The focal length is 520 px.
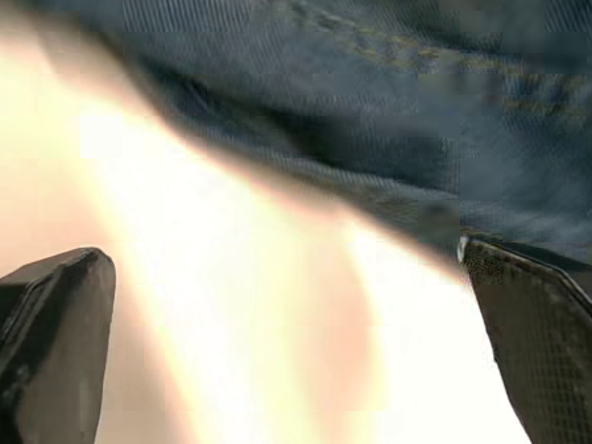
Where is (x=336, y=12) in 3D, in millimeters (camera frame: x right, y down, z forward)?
(10, -50, 123)

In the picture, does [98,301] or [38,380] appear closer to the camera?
[38,380]

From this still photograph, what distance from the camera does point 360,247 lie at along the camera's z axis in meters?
0.13

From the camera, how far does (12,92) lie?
0.11m

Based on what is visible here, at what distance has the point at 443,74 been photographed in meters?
0.13

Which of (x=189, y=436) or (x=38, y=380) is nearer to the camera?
(x=38, y=380)

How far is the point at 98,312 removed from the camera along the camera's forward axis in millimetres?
84

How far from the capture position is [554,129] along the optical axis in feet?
0.46

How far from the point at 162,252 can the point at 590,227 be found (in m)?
0.11

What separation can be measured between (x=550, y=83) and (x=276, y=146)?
2.89 inches

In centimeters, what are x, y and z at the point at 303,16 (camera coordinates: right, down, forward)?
(0.2, -4.8, 11.9)

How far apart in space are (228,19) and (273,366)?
0.08 meters

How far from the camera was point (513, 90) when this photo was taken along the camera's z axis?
13.7 centimetres

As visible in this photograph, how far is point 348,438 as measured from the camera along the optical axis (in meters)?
0.12

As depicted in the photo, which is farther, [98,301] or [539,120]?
[539,120]

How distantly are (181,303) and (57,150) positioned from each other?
4.5 centimetres

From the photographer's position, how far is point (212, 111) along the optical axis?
120 millimetres

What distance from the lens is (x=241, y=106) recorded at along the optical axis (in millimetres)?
121

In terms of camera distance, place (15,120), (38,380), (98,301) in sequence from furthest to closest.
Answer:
(15,120) → (98,301) → (38,380)

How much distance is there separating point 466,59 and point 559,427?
3.62 inches

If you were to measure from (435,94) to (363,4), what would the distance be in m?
0.03

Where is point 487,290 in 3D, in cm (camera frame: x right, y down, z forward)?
(3.4, 1.2, 9.6)

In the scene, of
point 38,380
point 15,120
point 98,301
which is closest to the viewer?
point 38,380
